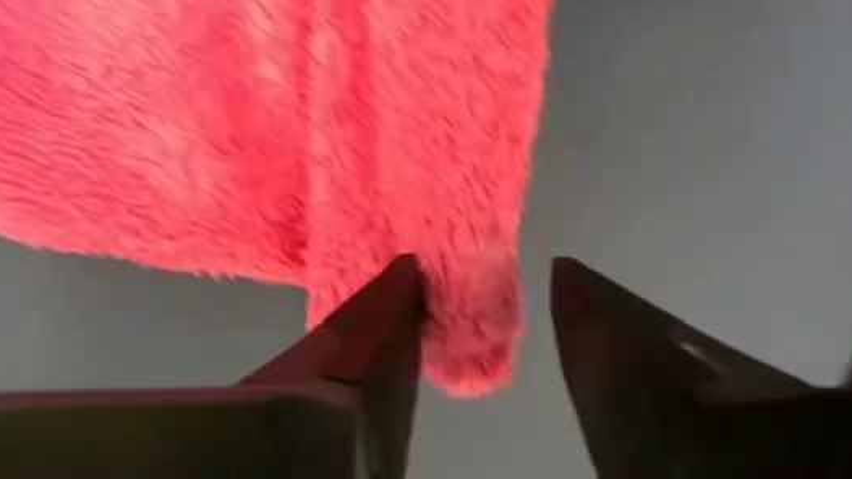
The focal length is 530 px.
Before approaching the bright pink terry towel near (230,72), how far must I move horizontally and vertically to be lined up? [m]
Answer:
left 0.055 m; up 0.041 m
Tell me whether the jaws would still fall short of the bright pink terry towel near (230,72) once pushed 0.04 m along their axis. Answer yes or no.
Answer:
no
